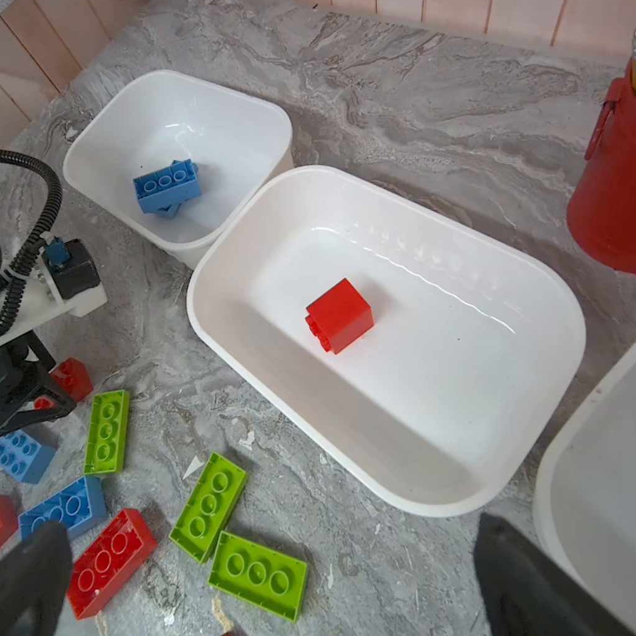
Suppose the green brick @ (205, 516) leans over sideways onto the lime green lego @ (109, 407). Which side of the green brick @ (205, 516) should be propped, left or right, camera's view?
left

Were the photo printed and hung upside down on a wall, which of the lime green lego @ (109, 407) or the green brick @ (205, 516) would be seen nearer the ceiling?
the green brick

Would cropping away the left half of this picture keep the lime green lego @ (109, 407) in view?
no

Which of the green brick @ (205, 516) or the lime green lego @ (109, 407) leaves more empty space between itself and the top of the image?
the green brick

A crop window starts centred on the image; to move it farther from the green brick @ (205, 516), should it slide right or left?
right

